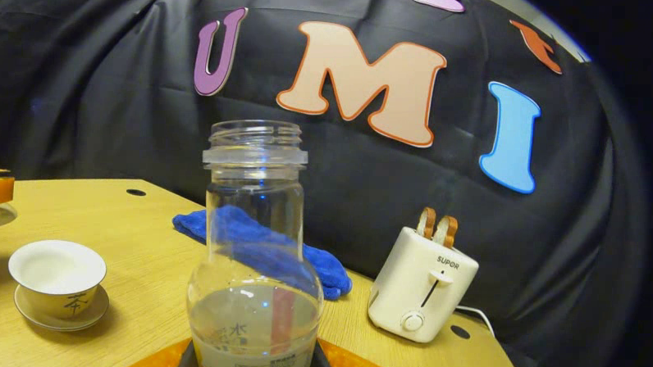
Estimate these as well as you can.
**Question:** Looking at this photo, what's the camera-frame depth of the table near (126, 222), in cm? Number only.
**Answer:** 39.4

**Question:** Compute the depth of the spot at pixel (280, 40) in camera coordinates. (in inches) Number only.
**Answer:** 25.0

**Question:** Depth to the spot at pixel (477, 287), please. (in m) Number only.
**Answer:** 0.509

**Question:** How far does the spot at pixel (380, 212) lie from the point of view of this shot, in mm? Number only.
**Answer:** 576

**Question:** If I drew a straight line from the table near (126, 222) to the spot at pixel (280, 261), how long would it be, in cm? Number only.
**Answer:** 47.9

